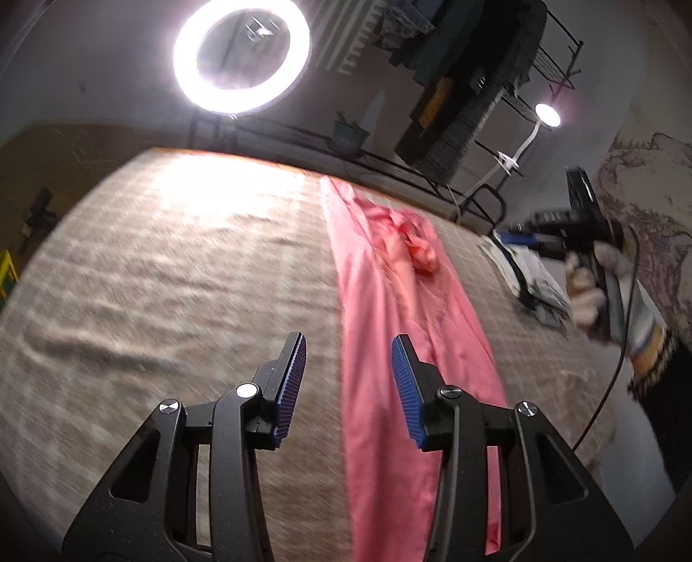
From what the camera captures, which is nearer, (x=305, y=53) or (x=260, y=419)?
(x=260, y=419)

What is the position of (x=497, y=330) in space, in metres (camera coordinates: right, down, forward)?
(0.238, 0.090, 0.368)

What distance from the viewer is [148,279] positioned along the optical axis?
216 millimetres

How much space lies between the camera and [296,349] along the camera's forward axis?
103 millimetres

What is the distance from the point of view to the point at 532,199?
135.7 cm

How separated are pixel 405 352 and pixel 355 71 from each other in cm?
148.9

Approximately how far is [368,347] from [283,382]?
0.182 metres

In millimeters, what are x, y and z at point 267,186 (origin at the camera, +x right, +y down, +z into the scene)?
(-136, -150, 421)

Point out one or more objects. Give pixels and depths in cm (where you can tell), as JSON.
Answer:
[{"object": "ring light", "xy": [241, 56]}, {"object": "pink garment", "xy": [402, 329]}, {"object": "beige checked blanket", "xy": [173, 281], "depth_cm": 22.8}]

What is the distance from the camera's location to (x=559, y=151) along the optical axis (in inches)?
44.45

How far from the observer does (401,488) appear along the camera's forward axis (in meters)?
0.160

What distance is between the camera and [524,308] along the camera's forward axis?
475mm

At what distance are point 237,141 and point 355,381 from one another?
1348 mm

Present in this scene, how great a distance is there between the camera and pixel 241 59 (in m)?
0.336

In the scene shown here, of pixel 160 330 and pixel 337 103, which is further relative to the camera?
pixel 337 103

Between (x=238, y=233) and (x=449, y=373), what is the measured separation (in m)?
0.301

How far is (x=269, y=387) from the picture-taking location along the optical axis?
7.9 cm

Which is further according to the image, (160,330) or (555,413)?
(555,413)
